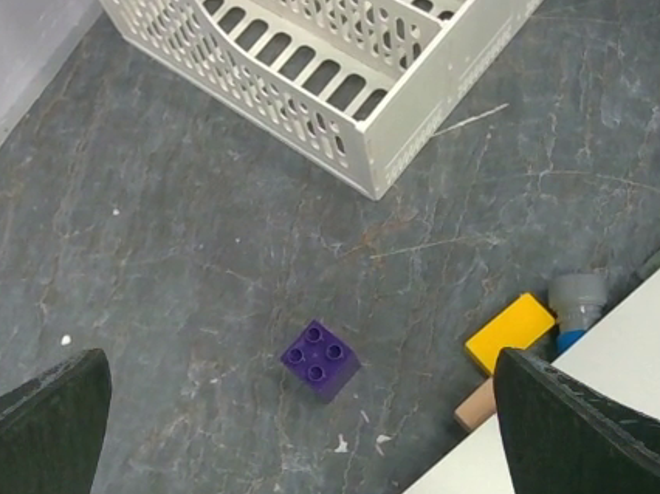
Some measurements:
<question>Someone told to hand over the left one of the small purple brick at (319, 358) and the yellow brick at (524, 321), as seen in this photo, gives the small purple brick at (319, 358). Was that wrong?
A) yes
B) no</question>
<answer>B</answer>
<question>Sideways bump of the yellow brick at (524, 321) with the gripper: trailing edge is left or right, camera view?
A) left
B) right</question>
<answer>A</answer>
